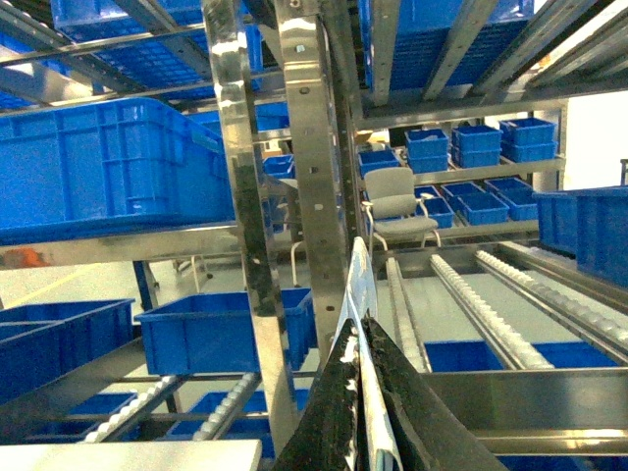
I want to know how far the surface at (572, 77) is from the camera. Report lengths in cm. Roughly 111.1 cm.
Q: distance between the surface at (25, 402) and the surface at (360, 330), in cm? Close to 109.8 cm.
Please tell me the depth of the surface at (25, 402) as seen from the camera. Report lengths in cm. The depth is 88.0 cm.
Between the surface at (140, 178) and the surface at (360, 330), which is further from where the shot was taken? The surface at (140, 178) is farther.
